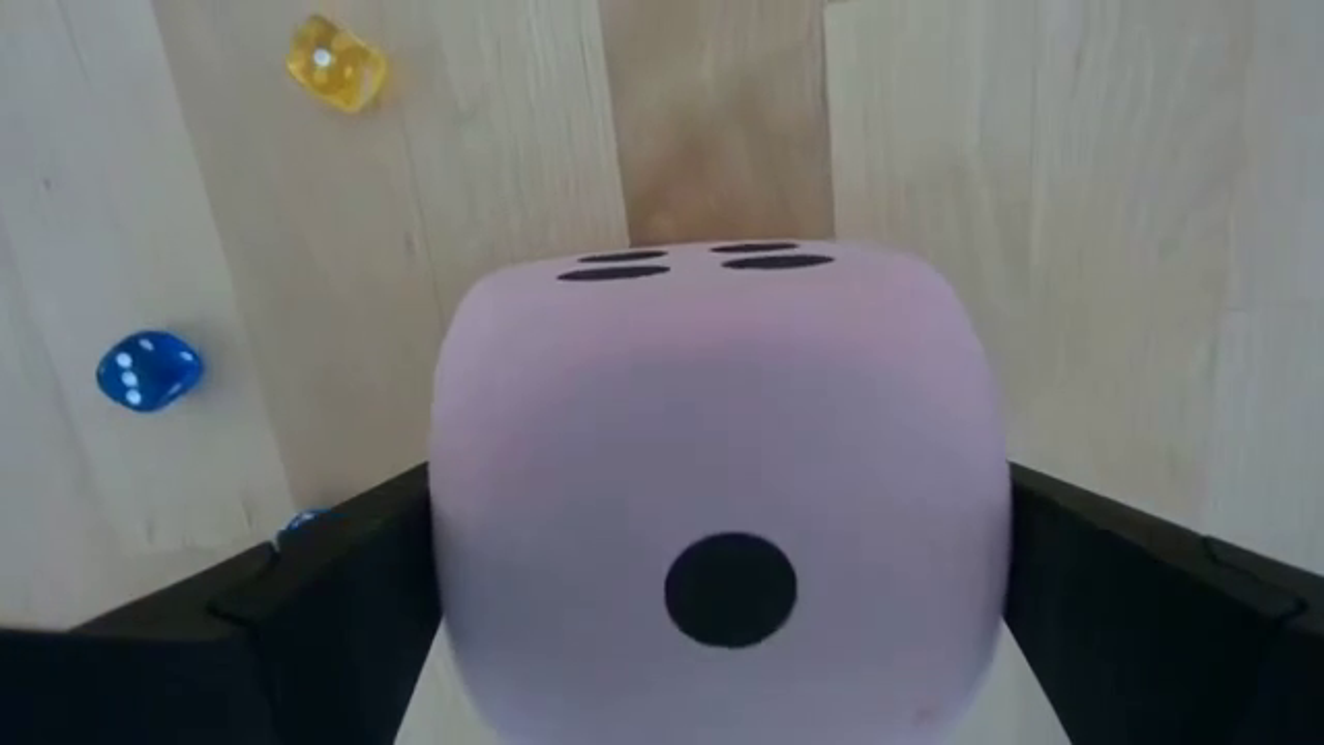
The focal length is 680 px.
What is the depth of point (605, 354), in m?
0.08
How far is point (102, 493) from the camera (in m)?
0.17
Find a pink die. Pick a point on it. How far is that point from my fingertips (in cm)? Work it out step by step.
Where the fingertips would meet: at (722, 487), depth ≈ 10.9 cm
Pink die: at (725, 503), depth ≈ 8.2 cm
Forward = object depth − fingertip depth = 8.2 − 10.9 = -2.7 cm
Right of the fingertips ≈ -0.2 cm
Down from the fingertips ≈ -0.3 cm
Total distance = √(forward² + right² + down²) = √((-2.7)² + (-0.2)² + (-0.3)²) = 2.7 cm
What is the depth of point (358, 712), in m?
0.08
